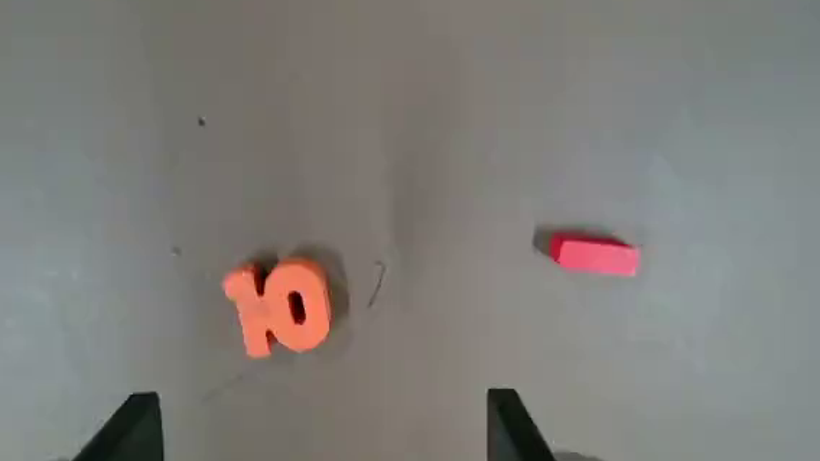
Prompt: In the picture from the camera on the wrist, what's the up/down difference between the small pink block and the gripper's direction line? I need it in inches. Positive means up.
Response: 1.0

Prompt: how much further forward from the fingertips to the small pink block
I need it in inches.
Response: 2.7

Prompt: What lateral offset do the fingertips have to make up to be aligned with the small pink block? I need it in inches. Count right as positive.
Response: 4.1

